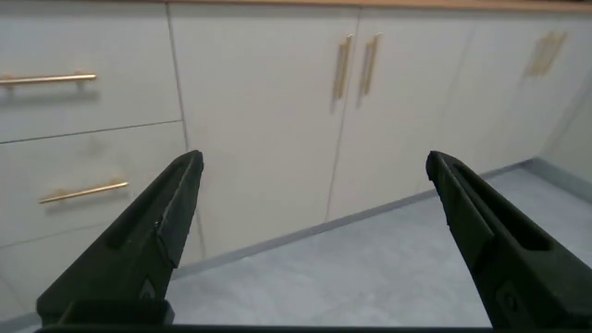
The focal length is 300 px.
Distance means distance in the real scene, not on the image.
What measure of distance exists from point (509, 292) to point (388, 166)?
1.140 meters

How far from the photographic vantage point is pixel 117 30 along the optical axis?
524 millimetres

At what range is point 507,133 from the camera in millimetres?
1501

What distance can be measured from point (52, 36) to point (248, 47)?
343mm

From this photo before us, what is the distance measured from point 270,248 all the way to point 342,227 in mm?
292

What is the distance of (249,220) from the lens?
95.5 cm

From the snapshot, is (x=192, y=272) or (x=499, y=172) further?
(x=499, y=172)

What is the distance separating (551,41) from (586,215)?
86.3 centimetres

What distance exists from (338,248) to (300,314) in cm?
27.9

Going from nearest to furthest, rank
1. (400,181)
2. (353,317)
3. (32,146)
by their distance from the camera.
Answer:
(32,146) → (353,317) → (400,181)

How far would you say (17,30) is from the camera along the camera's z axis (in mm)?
462

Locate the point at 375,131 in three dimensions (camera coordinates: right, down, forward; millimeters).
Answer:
(270, -115, 1015)

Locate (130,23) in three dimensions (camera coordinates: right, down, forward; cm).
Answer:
(-29.0, -25.2, 53.0)

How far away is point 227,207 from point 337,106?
43.7cm

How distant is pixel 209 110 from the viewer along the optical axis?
69.3 centimetres

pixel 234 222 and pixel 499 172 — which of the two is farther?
pixel 499 172

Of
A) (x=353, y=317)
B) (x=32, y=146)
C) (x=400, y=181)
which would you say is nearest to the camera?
(x=32, y=146)

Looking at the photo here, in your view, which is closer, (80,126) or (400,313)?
(80,126)

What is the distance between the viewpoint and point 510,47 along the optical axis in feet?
3.637

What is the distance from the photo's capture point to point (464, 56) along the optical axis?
3.338ft

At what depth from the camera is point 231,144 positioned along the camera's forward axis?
77.5 cm

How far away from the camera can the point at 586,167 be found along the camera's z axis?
149.6 centimetres

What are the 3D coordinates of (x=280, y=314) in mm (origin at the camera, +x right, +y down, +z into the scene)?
(-40, 434, 874)
